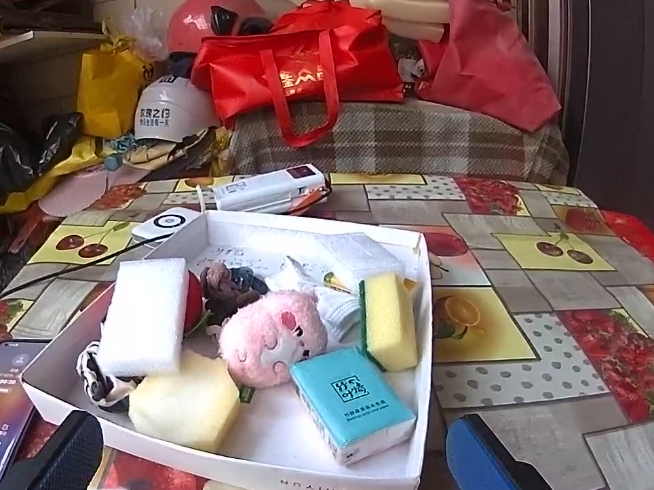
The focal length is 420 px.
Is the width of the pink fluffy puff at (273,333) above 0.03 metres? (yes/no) yes
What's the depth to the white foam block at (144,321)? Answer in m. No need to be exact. 0.26 metres
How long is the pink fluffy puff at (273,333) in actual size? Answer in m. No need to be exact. 0.07 metres
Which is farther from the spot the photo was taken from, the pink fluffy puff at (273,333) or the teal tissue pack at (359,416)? the pink fluffy puff
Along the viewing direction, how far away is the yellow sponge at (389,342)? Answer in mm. 265 millimetres
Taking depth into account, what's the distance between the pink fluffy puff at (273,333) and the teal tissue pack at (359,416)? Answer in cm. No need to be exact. 8 centimetres
